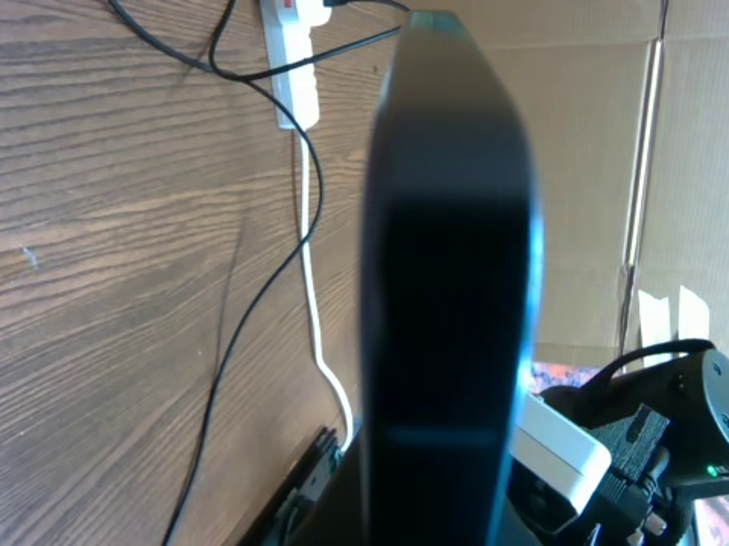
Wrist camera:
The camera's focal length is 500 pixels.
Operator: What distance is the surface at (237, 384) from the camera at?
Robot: 50.7 cm
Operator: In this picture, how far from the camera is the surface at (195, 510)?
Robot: 45.7 cm
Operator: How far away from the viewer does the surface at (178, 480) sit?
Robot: 43.6 cm
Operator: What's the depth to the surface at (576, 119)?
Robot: 82.3 cm
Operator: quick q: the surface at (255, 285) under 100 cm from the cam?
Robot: yes
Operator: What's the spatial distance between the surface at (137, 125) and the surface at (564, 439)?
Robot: 35.4 cm
